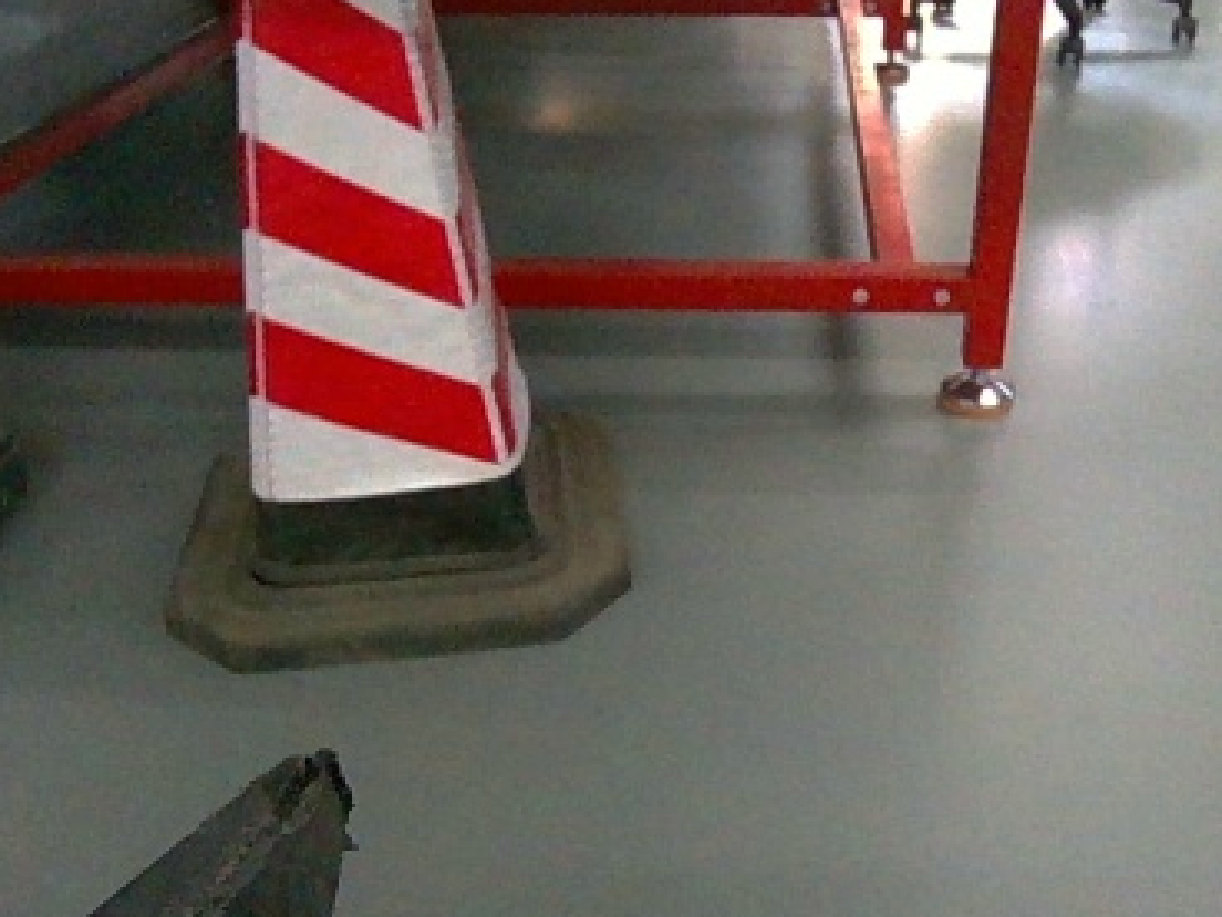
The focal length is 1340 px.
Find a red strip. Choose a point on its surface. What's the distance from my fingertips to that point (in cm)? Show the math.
Where the fingertips would meet: pixel (871, 795), depth ≈ 10.1 cm
Red strip: pixel (300, 21), depth ≈ 91.7 cm
Forward = object depth − fingertip depth = 91.7 − 10.1 = 81.6 cm
Right of the fingertips ≈ -32.2 cm
Down from the fingertips ≈ -35.1 cm
Straight-line distance = √(forward² + right² + down²) = √(81.6² + (-32.2)² + (-35.1)²) = 94.5 cm
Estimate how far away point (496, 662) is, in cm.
104.4
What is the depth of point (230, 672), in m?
1.03
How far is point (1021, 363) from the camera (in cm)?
152.3
